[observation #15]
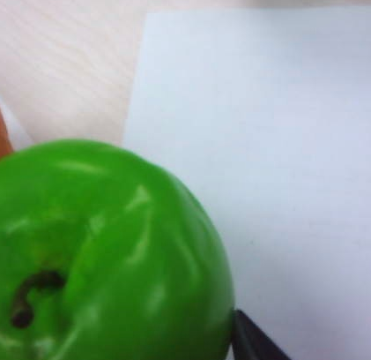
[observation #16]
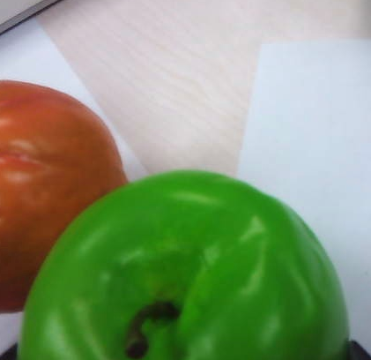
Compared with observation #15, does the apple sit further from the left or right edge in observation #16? left
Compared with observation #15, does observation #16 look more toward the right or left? left
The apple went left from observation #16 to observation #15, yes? yes
